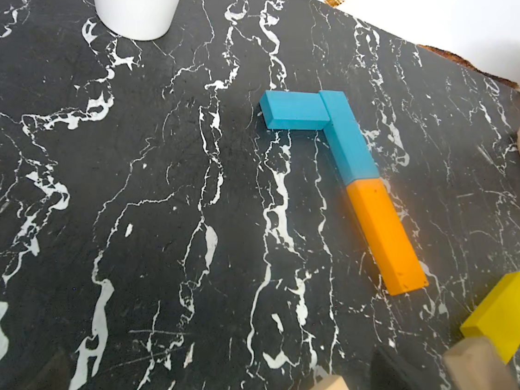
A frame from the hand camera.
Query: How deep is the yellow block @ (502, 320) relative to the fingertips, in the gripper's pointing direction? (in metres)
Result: About 0.106 m, forward only.
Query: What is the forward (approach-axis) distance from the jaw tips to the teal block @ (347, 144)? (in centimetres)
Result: Still 19.6 cm.
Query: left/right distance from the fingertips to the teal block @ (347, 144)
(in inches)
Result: Maybe 4.4 in right.
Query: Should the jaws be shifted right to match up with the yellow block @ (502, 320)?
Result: Yes.
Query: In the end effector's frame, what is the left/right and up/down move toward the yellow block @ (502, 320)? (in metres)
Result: It's 0.216 m right and 0.105 m down.
